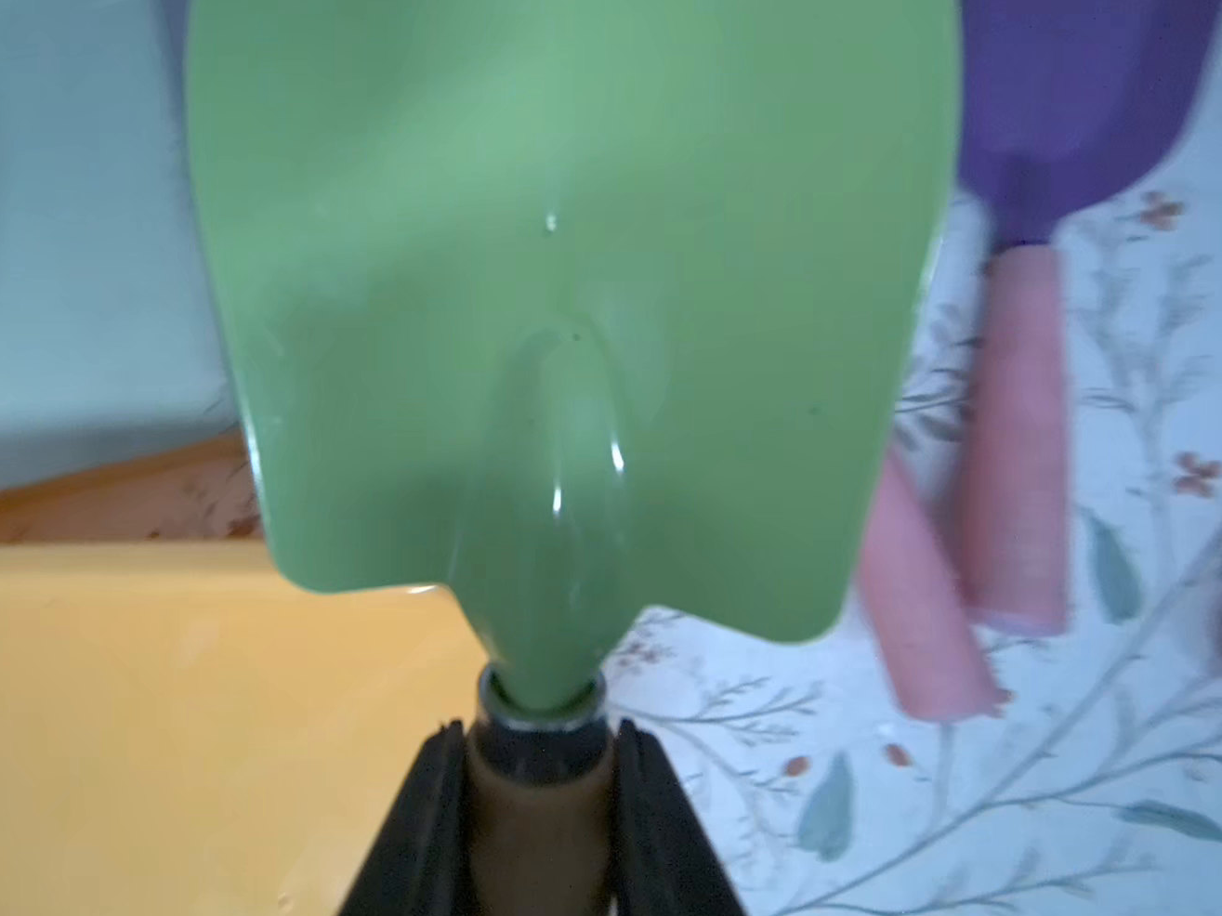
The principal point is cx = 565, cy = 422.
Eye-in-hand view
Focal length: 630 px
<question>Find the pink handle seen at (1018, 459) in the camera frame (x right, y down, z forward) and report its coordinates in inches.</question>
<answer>5.1, 0.5, 6.8</answer>
